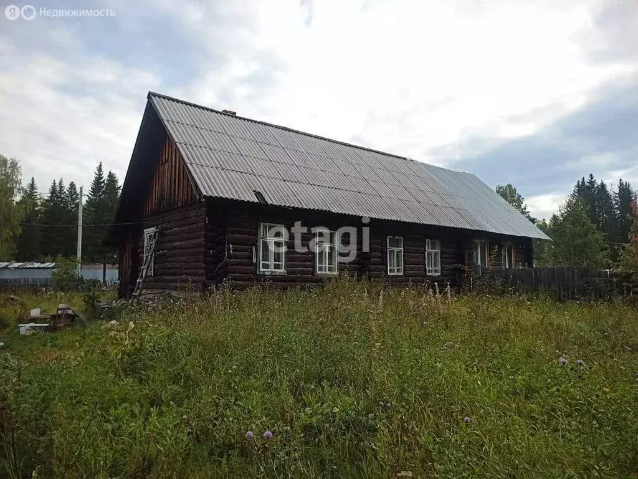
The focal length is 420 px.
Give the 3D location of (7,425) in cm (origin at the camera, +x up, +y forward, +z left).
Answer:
(-138, 313, 231)

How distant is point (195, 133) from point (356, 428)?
11.1m

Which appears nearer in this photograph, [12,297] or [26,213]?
[12,297]

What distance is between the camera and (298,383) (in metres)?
4.05

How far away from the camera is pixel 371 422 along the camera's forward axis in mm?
3184

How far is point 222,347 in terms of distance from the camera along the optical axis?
5008 millimetres

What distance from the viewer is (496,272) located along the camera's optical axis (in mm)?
15234

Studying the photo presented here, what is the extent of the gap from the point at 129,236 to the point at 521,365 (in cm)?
1459

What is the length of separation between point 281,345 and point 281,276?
7001mm

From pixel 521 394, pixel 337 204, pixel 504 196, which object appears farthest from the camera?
pixel 504 196

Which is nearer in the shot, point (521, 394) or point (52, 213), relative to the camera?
point (521, 394)

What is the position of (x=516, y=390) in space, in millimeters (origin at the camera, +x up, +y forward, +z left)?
(-1370, 3850, -1795)

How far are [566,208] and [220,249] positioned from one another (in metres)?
38.1

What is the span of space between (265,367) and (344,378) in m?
0.83

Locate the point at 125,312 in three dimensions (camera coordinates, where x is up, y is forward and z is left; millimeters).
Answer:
(-1667, 9625, 4404)

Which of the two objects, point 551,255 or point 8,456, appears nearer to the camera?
point 8,456

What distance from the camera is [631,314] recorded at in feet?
26.8

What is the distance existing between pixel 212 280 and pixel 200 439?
748 cm

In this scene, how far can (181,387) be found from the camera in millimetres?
4172

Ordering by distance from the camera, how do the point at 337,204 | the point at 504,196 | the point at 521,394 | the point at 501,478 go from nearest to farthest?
the point at 501,478
the point at 521,394
the point at 337,204
the point at 504,196

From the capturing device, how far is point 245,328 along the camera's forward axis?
5.52 metres

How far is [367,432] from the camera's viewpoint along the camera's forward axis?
124 inches

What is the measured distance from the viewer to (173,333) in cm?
540
